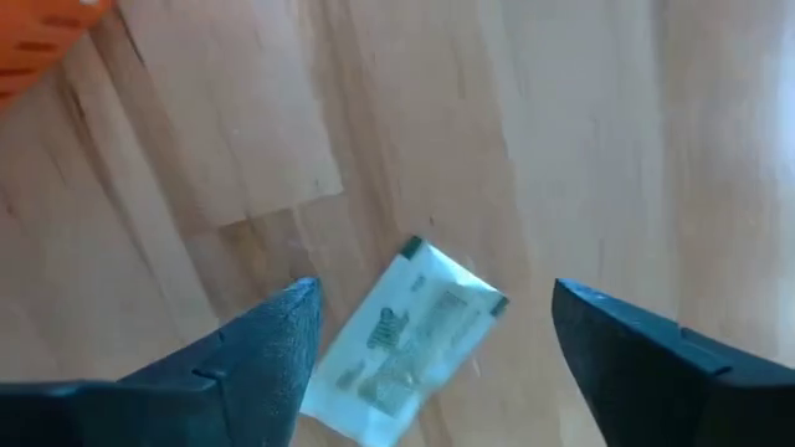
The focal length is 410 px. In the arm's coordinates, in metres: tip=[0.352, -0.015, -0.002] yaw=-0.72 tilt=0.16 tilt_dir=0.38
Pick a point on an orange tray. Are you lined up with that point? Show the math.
Orange tray: pixel (42, 24)
Going straight down, the gripper lands at: (437, 281)
Gap right in the image: about -0.084 m
Gap up in the image: about 0.064 m
Image right, in the arm's axes = (cos(yaw), sin(yaw)) = (cos(-0.72), sin(-0.72)) = (0.752, -0.659)
Image up, in the arm's axes = (-sin(yaw), cos(yaw)) = (0.659, 0.752)
Move = gap right * image right + gap up * image up = -0.084 * (0.752, -0.659) + 0.064 * (0.659, 0.752) = (-0.021, 0.103) m
Target = tip + move = (0.352, -0.015) + (-0.021, 0.103) = (0.331, 0.088) m
Length of the move = sqrt((-0.021)^2 + 0.103^2) = 0.105 m
Lined up (within 0.02 m)? 0.105 >= 0.02, so no
